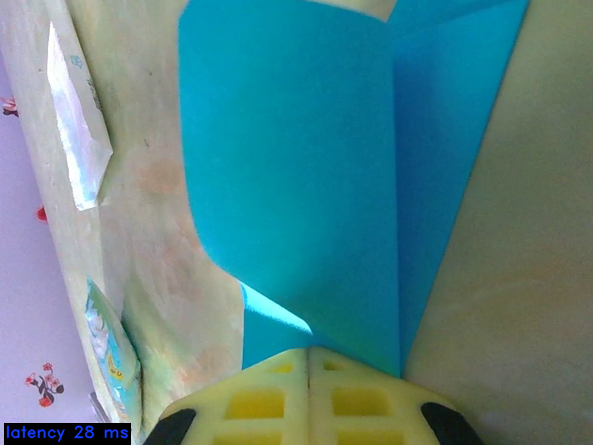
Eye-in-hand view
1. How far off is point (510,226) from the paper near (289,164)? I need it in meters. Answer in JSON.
{"estimate_m": 0.034}
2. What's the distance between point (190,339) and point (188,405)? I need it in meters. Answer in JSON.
{"estimate_m": 0.109}
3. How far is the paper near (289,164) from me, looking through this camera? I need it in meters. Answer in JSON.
{"estimate_m": 0.057}
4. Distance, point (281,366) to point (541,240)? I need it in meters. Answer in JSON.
{"estimate_m": 0.057}
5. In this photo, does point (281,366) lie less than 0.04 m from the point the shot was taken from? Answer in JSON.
{"estimate": false}
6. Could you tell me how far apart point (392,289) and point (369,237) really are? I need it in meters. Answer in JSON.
{"estimate_m": 0.012}
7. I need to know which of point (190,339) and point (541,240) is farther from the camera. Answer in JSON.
{"estimate": "point (190,339)"}
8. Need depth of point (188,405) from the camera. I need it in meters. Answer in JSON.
{"estimate_m": 0.066}
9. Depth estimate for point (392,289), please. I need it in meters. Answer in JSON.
{"estimate_m": 0.068}
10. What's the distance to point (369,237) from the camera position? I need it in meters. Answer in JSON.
{"estimate_m": 0.063}
